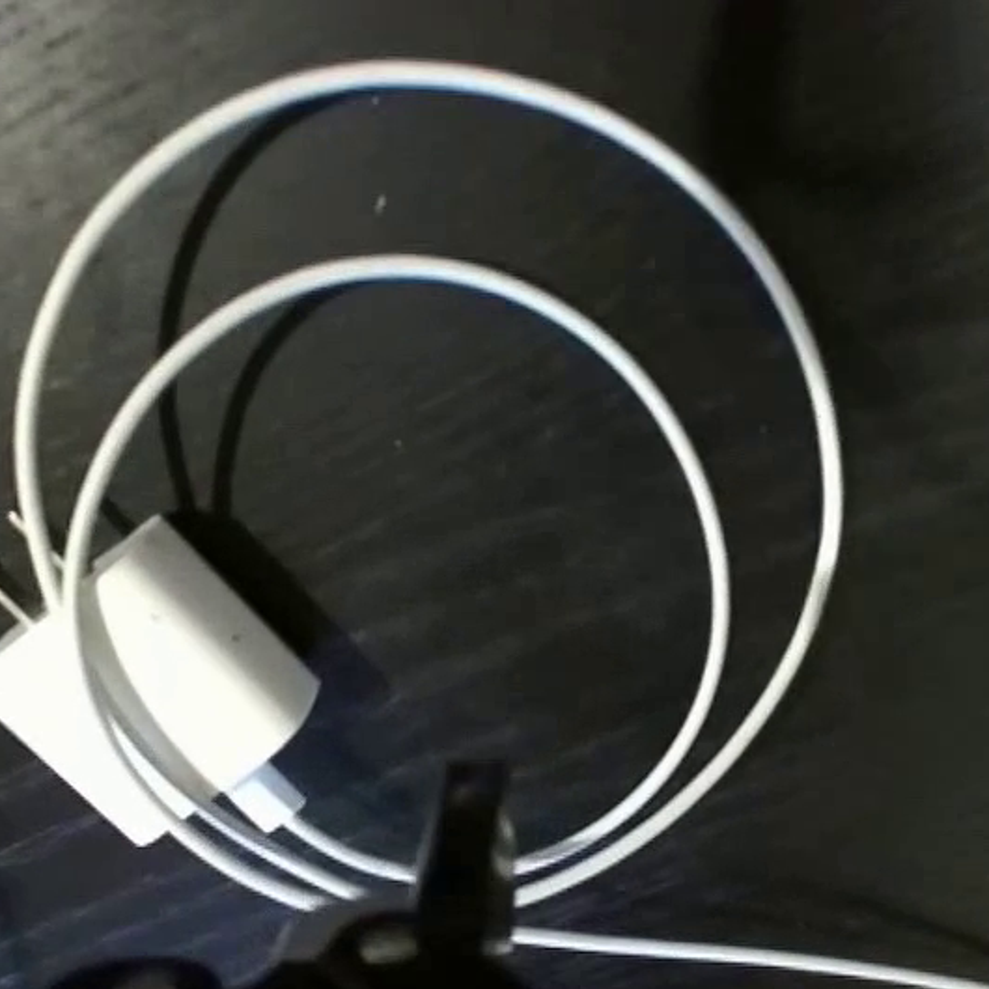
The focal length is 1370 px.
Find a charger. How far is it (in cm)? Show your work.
Pixel: (215, 693)
Endpoints: (47, 763), (227, 584)
Size in pixels = √((227 - 47)² + (763 - 584)²) = 254 px
Real size ≈ 4.4 cm
Depth = focal length · real size / size in pixels = 1370 · 4.4 / 254 = 23.7 cm
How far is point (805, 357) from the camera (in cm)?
23.5
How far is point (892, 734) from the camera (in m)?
0.273
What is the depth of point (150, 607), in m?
0.232
